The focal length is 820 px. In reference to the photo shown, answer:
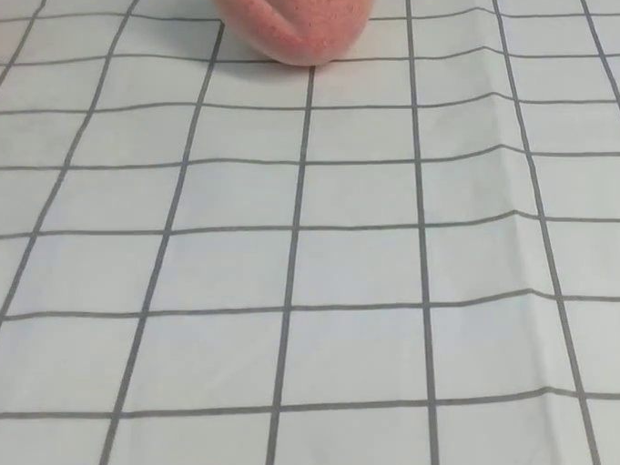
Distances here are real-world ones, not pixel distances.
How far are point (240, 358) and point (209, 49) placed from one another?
0.632ft

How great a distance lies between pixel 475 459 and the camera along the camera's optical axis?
23.7 cm

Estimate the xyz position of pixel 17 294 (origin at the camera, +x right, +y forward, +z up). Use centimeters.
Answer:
(-9.9, 30.4, -2.1)

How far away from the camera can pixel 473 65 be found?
385 millimetres

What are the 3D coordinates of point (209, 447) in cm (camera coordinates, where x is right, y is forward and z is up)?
(-2.9, 25.1, -6.3)

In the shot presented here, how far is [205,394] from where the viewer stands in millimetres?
264

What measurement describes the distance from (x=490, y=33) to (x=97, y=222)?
0.209 metres

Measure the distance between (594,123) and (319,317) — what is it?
0.514ft

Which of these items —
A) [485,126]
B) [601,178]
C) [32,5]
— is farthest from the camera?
[32,5]

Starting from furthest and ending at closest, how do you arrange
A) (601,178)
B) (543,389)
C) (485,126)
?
1. (485,126)
2. (601,178)
3. (543,389)

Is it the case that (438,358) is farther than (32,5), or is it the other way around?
(32,5)

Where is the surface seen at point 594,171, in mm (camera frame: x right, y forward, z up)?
(115, 323, 25)

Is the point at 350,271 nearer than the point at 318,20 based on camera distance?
Yes

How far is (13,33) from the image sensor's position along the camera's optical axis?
43.7 centimetres

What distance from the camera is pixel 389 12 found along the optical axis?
429 mm

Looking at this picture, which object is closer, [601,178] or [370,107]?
[601,178]

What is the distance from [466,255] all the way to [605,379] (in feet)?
0.226

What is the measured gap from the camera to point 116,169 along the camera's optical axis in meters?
0.350

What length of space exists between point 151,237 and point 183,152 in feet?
0.168

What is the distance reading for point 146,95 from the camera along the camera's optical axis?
0.388 metres

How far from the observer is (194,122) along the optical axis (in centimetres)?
37.0

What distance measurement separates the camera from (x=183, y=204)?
1.085 ft

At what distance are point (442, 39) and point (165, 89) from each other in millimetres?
135
